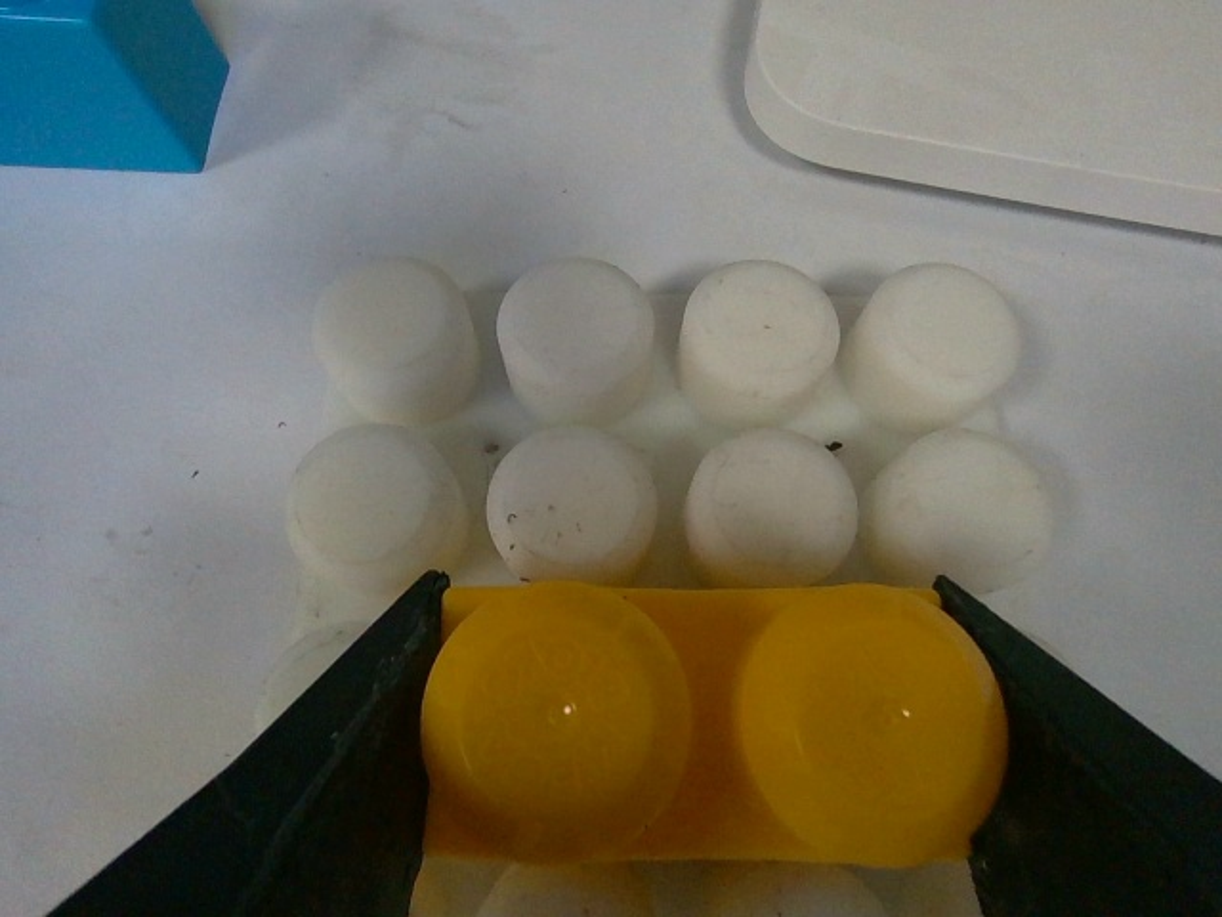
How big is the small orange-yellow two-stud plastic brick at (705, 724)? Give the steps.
Physical size ~ 5.5 cm
Opposite edges: (422, 723), (1005, 726)
Apparent size = sqrt((1005 - 422)**2 + (726 - 723)**2) = 583 px
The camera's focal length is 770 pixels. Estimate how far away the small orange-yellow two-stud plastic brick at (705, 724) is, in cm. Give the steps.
Depth = focal length * physical size / apparent size = 770 * 5.5 / 583 = 7.3 cm
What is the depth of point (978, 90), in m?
0.148
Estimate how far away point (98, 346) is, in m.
0.131
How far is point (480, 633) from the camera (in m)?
0.073
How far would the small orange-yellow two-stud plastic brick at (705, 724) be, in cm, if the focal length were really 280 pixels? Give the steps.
Depth = focal length * physical size / apparent size = 280 * 5.5 / 583 = 2.6 cm
